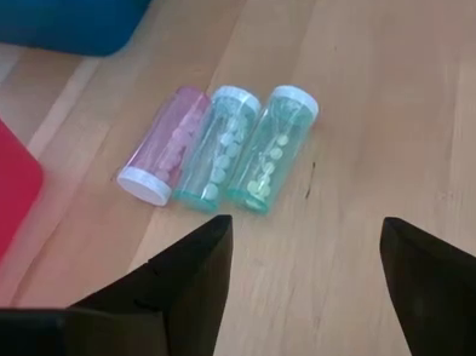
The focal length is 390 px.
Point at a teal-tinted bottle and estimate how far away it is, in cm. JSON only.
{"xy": [288, 115], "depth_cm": 20.0}
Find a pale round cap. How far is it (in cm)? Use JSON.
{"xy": [138, 182], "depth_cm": 18.8}
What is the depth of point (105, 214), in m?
0.209
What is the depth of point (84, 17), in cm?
23.1
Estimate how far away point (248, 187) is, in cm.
19.2
